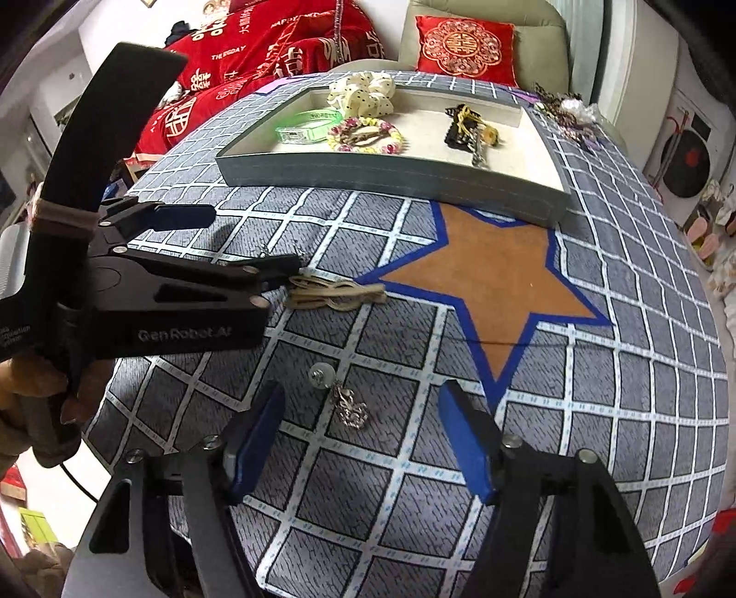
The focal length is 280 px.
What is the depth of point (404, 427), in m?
0.117
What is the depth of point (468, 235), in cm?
16.9
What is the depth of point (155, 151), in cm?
113.3
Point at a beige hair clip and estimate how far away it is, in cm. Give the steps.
Location: (336, 292)
Edge pixels: (290, 291), (386, 296)
Apparent size = sqrt((386 - 290)**2 + (296 - 291)**2) = 96 px
True size ~ 5.2 cm
Distance = focal length * true size / apparent size = 280 * 5.2 / 96 = 15.2 cm
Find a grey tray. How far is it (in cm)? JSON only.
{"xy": [391, 173], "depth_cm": 17.7}
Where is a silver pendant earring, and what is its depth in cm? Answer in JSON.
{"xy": [343, 398], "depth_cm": 12.4}
